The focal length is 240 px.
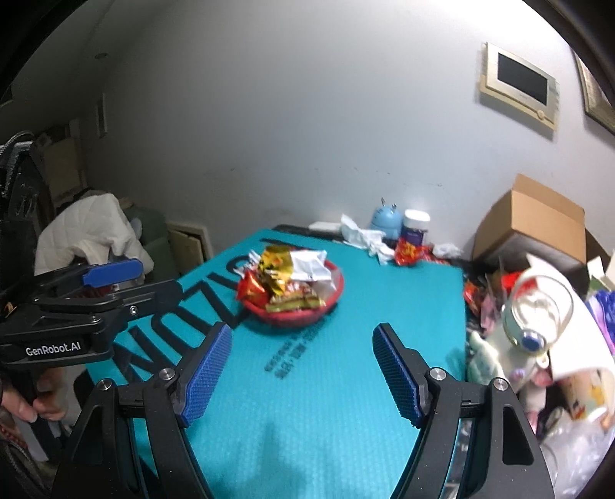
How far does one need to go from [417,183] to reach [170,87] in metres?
1.12

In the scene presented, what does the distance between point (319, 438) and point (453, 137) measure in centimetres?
65.7

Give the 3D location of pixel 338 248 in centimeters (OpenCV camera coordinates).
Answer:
(9.1, -3.4, 60.9)

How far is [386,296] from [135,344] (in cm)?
48.4

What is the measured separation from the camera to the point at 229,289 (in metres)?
0.48

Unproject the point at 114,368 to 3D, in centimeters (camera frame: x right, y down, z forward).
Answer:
(-32.6, 18.4, 28.0)

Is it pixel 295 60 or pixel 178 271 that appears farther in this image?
pixel 178 271

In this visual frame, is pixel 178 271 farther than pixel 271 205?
Yes

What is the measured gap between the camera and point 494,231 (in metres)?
0.37

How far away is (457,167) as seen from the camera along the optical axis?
0.47m

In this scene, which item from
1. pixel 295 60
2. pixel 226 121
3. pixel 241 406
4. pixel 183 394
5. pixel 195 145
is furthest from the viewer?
pixel 195 145

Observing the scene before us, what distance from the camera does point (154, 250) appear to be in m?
1.05

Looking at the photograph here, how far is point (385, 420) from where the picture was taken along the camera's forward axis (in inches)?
8.97

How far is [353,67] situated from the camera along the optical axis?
17.93 inches

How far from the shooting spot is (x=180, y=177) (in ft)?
3.21

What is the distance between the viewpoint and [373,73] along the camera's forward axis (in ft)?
1.46

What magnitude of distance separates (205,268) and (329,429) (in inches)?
18.16
